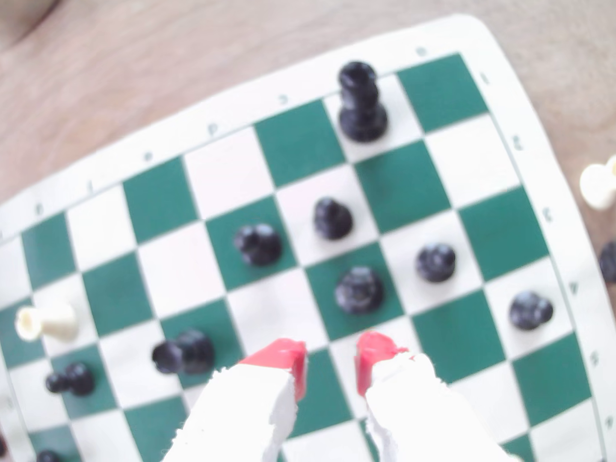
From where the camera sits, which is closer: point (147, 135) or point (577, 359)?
point (577, 359)

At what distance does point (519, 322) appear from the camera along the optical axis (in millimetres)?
218

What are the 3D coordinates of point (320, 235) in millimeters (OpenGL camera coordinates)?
(6, -2, -235)

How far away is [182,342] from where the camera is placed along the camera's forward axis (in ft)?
0.73

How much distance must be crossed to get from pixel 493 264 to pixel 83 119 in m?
0.23

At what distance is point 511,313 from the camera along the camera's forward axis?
8.78 inches

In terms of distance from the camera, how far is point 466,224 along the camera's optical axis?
0.23m

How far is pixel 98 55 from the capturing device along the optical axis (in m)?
0.28

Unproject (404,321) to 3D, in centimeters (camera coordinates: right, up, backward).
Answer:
(4.3, -4.1, -23.1)

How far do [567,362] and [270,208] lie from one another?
0.532ft

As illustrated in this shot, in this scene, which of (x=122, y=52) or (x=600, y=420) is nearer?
(x=600, y=420)

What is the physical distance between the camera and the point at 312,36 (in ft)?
0.86

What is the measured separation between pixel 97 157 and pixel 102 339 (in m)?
0.10

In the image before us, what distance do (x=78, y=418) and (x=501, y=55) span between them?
0.972ft

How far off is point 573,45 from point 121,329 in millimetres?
287

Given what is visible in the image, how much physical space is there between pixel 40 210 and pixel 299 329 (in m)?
0.16

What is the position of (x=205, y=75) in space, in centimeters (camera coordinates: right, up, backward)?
(-5.5, 8.3, -26.7)

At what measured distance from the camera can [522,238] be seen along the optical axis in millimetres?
230

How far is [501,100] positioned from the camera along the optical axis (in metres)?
0.24

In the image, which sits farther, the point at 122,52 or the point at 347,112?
the point at 122,52

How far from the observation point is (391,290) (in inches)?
9.22
